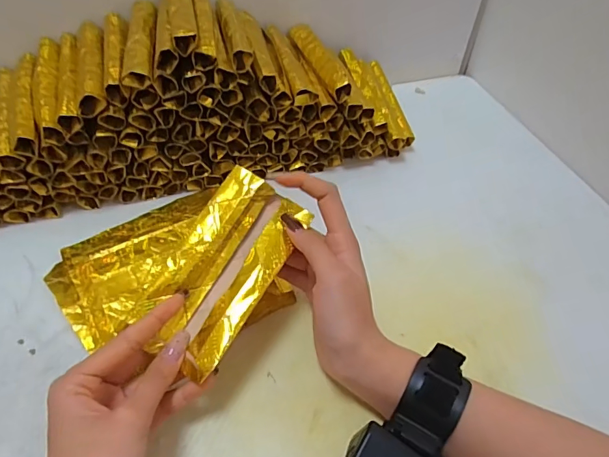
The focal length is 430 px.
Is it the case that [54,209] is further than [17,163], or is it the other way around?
[54,209]

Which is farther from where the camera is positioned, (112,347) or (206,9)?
(206,9)

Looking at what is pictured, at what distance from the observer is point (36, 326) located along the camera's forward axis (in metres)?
0.339

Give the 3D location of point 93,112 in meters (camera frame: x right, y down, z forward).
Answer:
(-0.175, -0.096, 0.352)

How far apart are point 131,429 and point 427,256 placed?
30.2 centimetres

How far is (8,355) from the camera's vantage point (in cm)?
32.2

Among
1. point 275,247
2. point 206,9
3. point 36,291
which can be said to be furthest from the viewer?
point 206,9

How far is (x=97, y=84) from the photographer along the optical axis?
358 mm

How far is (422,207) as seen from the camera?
47.2 centimetres

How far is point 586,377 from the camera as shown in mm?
381

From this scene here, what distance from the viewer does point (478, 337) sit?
0.364 meters

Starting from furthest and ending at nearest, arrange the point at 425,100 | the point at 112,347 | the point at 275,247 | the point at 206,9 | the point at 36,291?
the point at 425,100
the point at 206,9
the point at 36,291
the point at 275,247
the point at 112,347

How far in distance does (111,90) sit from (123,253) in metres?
0.136

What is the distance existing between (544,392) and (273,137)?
0.327 meters

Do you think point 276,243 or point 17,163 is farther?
point 17,163

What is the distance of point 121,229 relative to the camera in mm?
391

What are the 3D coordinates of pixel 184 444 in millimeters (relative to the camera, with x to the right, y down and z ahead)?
(-82, 148, 291)

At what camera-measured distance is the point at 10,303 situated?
35.1cm

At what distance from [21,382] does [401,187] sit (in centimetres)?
39.5

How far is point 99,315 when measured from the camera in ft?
1.069

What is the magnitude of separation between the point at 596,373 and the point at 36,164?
1.726ft

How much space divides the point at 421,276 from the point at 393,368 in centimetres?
15.0

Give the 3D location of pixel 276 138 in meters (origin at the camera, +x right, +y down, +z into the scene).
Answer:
(-0.029, -0.091, 0.429)
